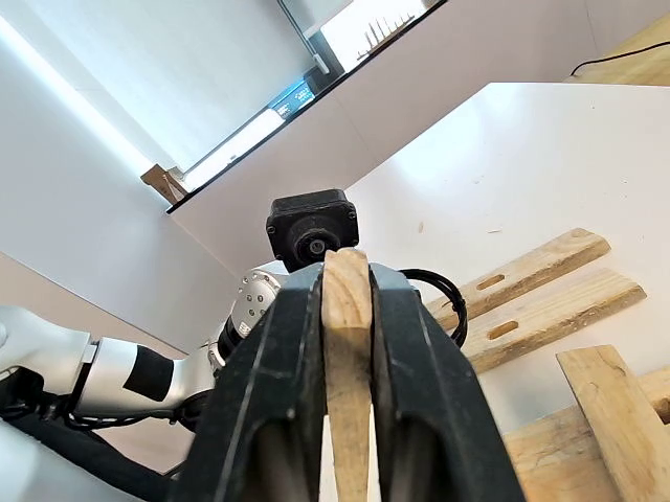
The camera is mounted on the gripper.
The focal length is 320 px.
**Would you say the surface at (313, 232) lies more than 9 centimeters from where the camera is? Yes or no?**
yes

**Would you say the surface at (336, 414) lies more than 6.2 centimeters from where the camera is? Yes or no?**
yes

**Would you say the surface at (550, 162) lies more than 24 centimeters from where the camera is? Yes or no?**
yes

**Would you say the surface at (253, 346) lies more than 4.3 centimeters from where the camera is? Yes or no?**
yes

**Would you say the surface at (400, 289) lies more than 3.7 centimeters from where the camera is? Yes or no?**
yes

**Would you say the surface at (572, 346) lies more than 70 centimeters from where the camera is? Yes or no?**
no

